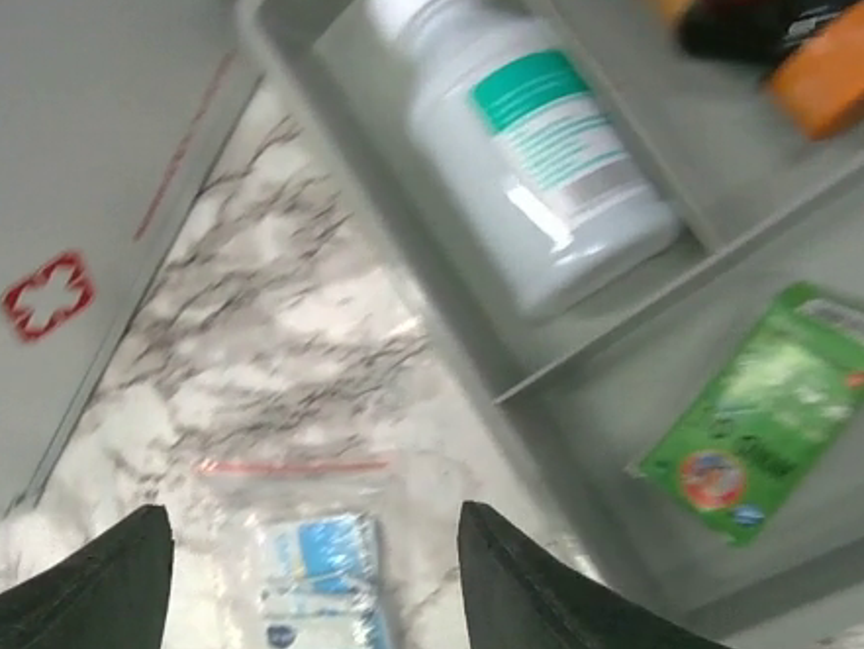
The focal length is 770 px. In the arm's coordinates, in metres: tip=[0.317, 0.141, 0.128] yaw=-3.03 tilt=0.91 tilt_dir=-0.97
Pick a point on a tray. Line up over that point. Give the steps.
Tray: pixel (859, 212)
Going straight down, the gripper lands at: (508, 448)
Offset right in the picture ≈ 0.091 m
Offset up in the picture ≈ 0.065 m
Picture right, in the arm's axes = (cos(yaw), sin(yaw)) = (cos(-3.03), sin(-3.03)) = (-0.994, -0.111)
Picture up, in the arm's axes = (-sin(yaw), cos(yaw)) = (0.111, -0.994)
Move = offset right × picture right + offset up × picture up = 0.091 × (-0.994, -0.111) + 0.065 × (0.111, -0.994) = (-0.083, -0.075) m
New position = tip + move = (0.317, 0.141) + (-0.083, -0.075) = (0.234, 0.066) m
Length of the move = √((-0.083)² + (-0.075)²) = 0.112 m
Lined up before moving (within 0.02 m)? 0.112 ≥ 0.02, so no
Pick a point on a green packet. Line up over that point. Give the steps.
Green packet: pixel (751, 438)
Going straight down, the gripper lands at: (508, 448)
Offset right in the picture ≈ 0.069 m
Offset up in the picture ≈ 0.009 m
Picture right, in the arm's axes = (cos(yaw), sin(yaw)) = (cos(-3.03), sin(-3.03)) = (-0.994, -0.111)
Picture up, in the arm's axes = (-sin(yaw), cos(yaw)) = (0.111, -0.994)
Move = offset right × picture right + offset up × picture up = 0.069 × (-0.994, -0.111) + 0.009 × (0.111, -0.994) = (-0.068, -0.017) m
New position = tip + move = (0.317, 0.141) + (-0.068, -0.017) = (0.249, 0.124) m
Length of the move = √((-0.068)² + (-0.017)²) = 0.070 m
Lined up before moving (within 0.02 m)? 0.070 ≥ 0.02, so no
